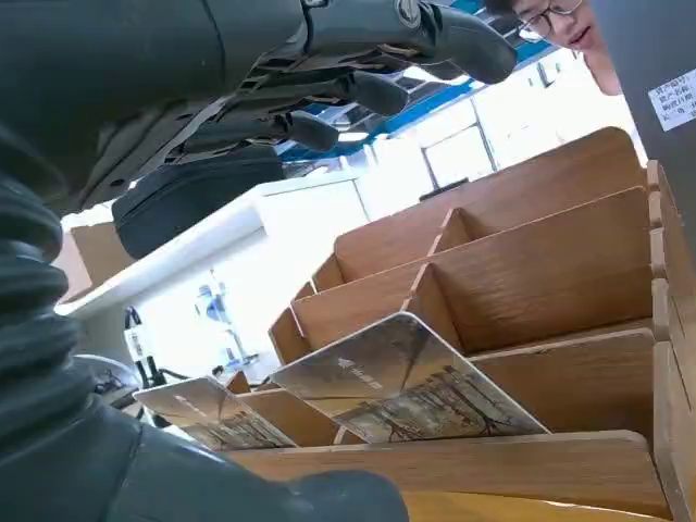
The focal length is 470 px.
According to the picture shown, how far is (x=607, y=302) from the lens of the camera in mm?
208

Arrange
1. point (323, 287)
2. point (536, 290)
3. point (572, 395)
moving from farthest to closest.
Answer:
point (323, 287)
point (536, 290)
point (572, 395)

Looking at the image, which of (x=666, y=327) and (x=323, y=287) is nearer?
(x=666, y=327)

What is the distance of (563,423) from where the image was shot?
152 millimetres

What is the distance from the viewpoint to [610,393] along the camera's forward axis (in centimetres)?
13.9

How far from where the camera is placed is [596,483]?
4.56 inches

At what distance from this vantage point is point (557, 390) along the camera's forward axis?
14.8 centimetres

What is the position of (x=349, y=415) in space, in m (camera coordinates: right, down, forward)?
(0.001, 0.050, 0.150)

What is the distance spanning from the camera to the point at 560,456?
0.391ft

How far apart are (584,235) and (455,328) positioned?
0.085 meters

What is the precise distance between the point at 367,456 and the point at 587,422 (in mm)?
76

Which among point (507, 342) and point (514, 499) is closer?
point (514, 499)

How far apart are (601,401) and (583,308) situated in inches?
3.23

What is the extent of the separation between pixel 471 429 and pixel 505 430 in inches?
0.40

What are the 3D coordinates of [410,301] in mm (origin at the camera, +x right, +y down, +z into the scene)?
(31, 20, 225)

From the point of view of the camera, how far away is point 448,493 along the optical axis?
0.146 metres

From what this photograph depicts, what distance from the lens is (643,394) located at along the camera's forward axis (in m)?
0.134

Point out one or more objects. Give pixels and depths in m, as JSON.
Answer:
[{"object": "card", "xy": [409, 381], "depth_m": 0.129}]
